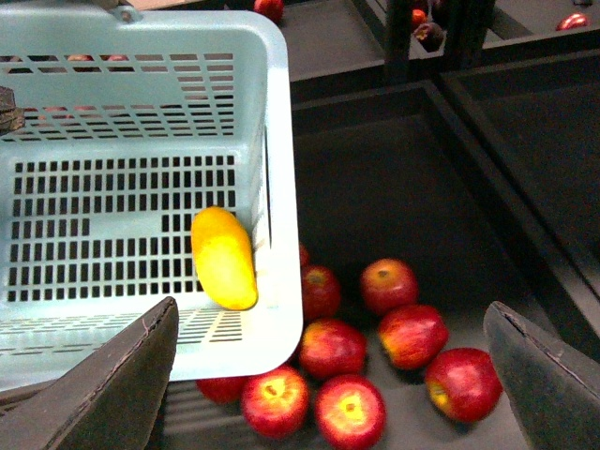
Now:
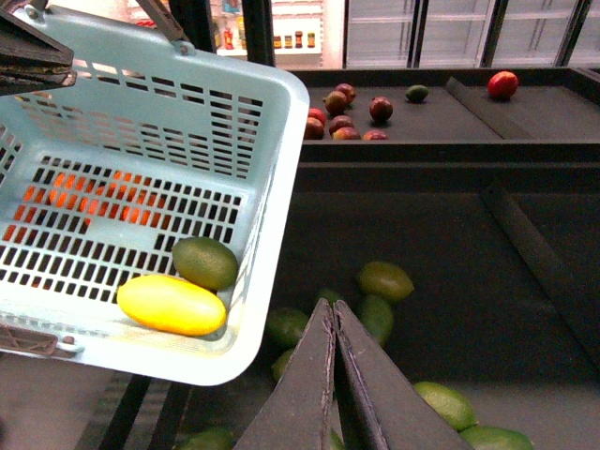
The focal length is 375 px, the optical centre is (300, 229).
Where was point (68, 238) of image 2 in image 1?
[75, 243]
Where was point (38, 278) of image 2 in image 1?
[61, 290]
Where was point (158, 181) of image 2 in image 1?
[143, 160]
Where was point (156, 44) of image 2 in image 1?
[92, 18]
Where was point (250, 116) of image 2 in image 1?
[222, 72]
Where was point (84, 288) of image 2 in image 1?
[108, 287]
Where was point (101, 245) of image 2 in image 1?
[109, 241]
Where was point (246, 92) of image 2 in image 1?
[210, 48]
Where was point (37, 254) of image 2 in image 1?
[50, 267]
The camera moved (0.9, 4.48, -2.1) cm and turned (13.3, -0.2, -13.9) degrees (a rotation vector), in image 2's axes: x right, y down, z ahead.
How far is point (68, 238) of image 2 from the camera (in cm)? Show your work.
Same point in image 1: (75, 243)
Lens distortion: small
Corrected for the turn = (75, 243) rotated by (-13.3, 0.2, 13.9) degrees = (65, 275)
Disparity in y = 275 - 238 = 37 px
Pixels from centre = 275 - 229 = 46 px
Depth = (focal length * move down - pixels from centre * move ahead) / disparity = (375 * 4.48 - 46 * (-2.1)) / 37 = (1680 - (-96.6)) / 37 = 1776.6 / 37 = 48.0 cm
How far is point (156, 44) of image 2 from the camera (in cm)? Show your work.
Same point in image 1: (92, 18)
Lens distortion: small
Corrected for the turn = (92, 18) rotated by (-13.3, 0.2, 13.9) degrees = (156, 83)
Disparity in y = 83 - 44 = 39 px
Pixels from centre = 83 - 229 = -146 px
Depth = (focal length * move down - pixels from centre * move ahead) / disparity = (375 * 4.48 - (-146) * (-2.1)) / 39 = (1680 - 306.6) / 39 = 1373.4 / 39 = 35.2 cm
